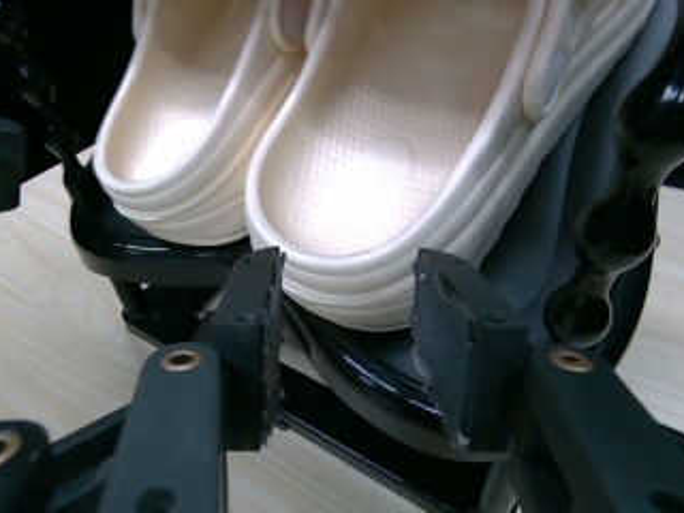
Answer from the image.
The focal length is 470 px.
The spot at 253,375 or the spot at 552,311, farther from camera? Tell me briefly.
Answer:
The spot at 552,311.
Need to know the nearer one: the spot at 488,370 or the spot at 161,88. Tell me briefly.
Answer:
Looks like the spot at 488,370.
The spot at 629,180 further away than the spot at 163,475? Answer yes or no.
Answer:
Yes
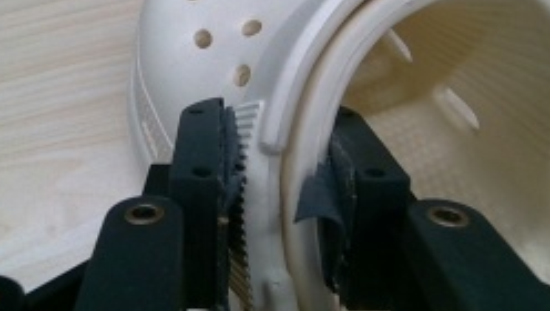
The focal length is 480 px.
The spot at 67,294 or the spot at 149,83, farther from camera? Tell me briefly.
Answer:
The spot at 149,83.
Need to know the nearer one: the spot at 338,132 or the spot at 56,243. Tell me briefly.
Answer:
Looks like the spot at 338,132.
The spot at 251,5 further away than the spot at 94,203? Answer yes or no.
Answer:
No
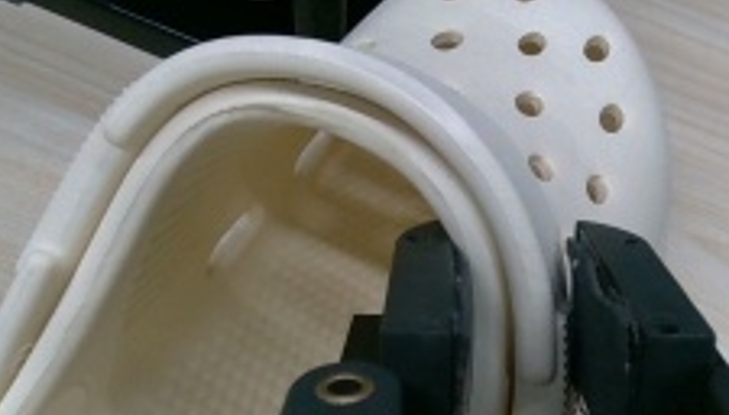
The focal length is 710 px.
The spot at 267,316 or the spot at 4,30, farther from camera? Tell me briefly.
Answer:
The spot at 4,30.
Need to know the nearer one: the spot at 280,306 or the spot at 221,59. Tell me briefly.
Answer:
Looks like the spot at 221,59.
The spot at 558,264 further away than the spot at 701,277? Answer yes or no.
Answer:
No
